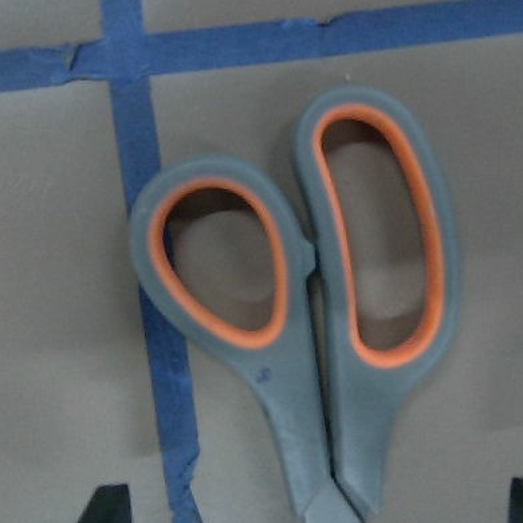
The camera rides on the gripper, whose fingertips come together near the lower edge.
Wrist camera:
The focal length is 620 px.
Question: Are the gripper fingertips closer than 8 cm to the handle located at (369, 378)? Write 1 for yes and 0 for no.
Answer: 1

